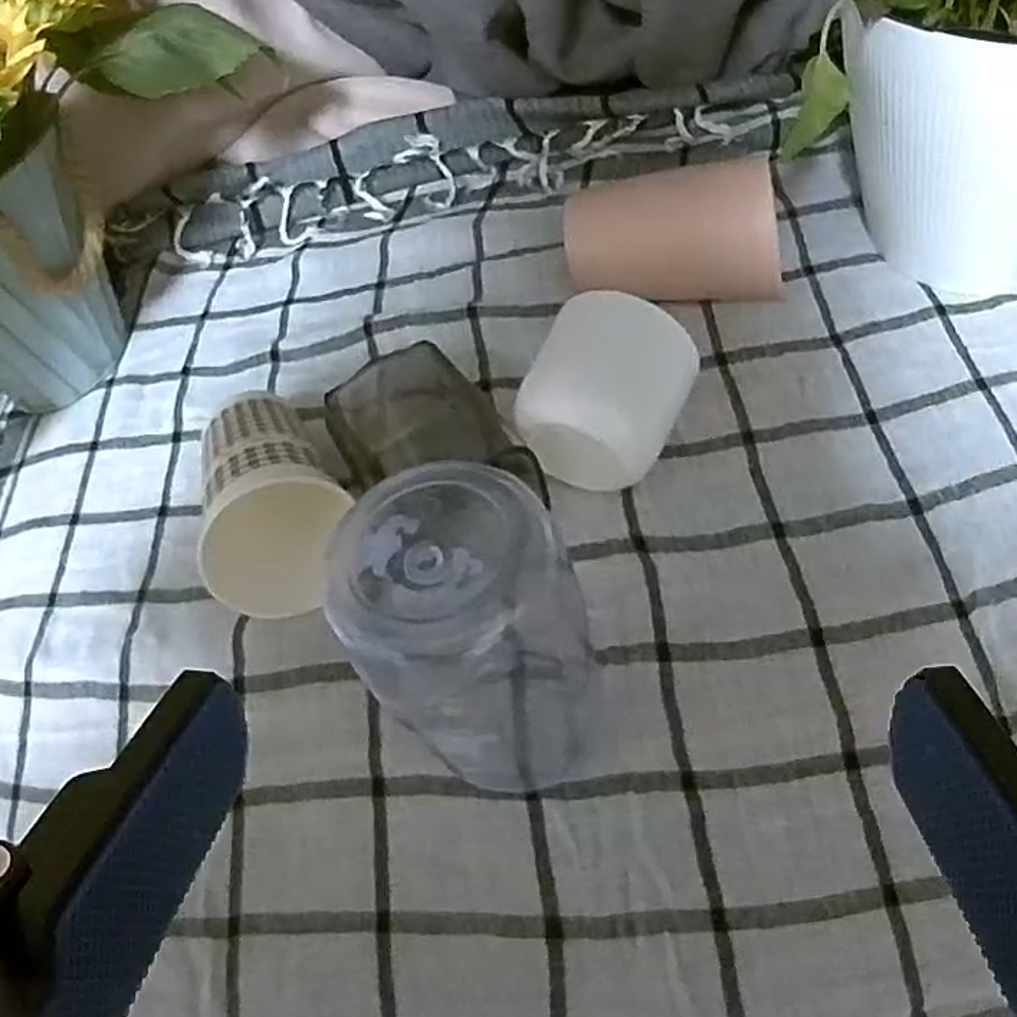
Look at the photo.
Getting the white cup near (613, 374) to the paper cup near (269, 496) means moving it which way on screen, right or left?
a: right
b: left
b
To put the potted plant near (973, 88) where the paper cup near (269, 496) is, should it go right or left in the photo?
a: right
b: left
b
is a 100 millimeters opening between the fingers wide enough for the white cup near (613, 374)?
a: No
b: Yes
b
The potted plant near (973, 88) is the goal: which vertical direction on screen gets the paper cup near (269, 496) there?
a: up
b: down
a
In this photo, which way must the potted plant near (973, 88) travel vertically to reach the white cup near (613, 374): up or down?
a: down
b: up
a
